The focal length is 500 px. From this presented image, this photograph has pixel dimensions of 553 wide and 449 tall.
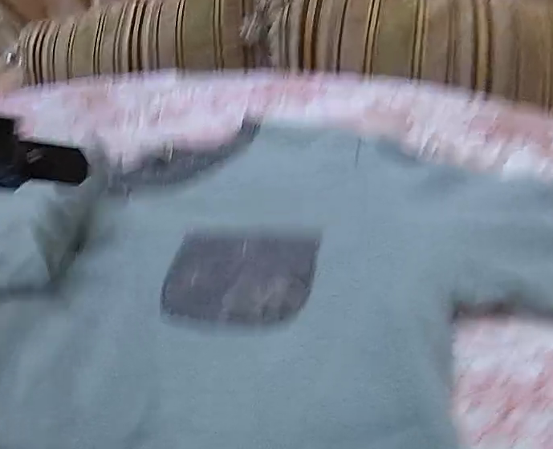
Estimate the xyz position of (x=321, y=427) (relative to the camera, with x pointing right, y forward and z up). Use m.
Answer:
(0.016, 0.156, -0.068)

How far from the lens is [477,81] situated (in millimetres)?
593

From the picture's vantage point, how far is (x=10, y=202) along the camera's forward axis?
316 millimetres

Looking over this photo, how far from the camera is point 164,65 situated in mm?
773

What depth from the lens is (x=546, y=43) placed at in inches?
21.97

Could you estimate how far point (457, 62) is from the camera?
1.974ft

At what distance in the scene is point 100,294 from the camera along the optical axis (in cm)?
22.7

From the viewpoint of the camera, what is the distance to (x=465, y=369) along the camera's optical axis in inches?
7.02

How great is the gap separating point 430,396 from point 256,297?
0.088 metres

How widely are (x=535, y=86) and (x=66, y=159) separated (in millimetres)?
577

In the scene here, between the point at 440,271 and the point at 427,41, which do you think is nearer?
the point at 440,271

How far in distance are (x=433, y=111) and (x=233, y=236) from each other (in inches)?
8.79

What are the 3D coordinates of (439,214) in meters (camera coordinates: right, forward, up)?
(0.085, 0.251, 0.008)

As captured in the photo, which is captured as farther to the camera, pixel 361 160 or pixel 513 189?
pixel 361 160

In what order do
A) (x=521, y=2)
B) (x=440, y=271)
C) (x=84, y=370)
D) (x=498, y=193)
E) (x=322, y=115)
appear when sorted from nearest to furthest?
(x=84, y=370) < (x=440, y=271) < (x=498, y=193) < (x=322, y=115) < (x=521, y=2)

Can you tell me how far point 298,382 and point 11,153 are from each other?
0.448 ft

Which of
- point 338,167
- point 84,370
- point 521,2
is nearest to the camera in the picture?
point 84,370

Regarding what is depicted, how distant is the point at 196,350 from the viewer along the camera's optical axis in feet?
0.631

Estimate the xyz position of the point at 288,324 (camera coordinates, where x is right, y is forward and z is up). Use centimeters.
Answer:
(0.5, 19.8, -4.0)

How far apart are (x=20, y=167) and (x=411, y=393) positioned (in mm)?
176

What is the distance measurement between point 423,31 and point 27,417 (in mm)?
640

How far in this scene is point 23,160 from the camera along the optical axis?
7.44 inches

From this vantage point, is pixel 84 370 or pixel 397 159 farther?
pixel 397 159
